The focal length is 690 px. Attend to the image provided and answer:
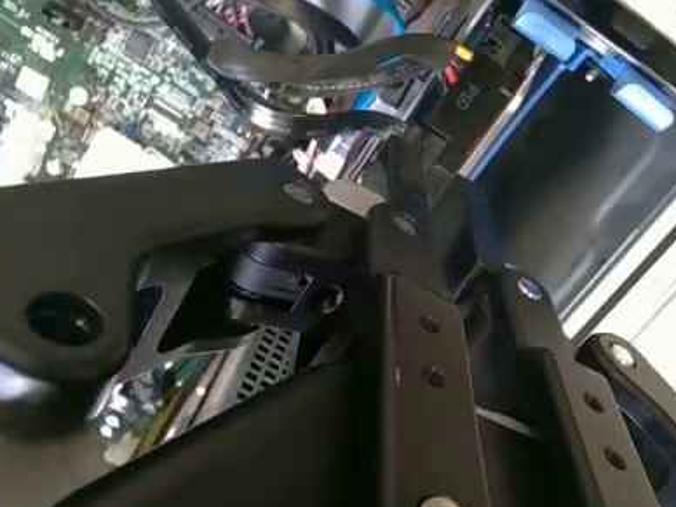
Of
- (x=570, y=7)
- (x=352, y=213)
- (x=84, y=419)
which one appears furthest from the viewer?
(x=570, y=7)

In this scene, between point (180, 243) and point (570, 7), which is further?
point (570, 7)

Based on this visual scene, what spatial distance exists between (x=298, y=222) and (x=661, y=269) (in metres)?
0.299

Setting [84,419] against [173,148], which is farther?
[173,148]

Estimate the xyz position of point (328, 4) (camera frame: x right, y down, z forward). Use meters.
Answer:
(-0.004, -0.112, 0.308)

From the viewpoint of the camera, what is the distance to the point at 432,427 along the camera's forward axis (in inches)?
3.03

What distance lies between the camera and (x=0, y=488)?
6.8cm

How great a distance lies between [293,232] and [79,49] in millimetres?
258

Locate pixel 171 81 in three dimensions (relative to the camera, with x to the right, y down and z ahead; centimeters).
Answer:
(-7.7, -8.0, 32.5)

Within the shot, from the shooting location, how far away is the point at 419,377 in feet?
0.274

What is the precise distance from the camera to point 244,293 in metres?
0.113

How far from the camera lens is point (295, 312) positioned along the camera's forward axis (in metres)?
0.117

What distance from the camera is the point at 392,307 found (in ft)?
0.311

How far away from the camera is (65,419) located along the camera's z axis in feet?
0.242

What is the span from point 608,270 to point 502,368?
0.094m

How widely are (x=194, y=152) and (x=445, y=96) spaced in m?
0.184

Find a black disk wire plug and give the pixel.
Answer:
(443, 75)

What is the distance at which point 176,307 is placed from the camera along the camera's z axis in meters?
0.105
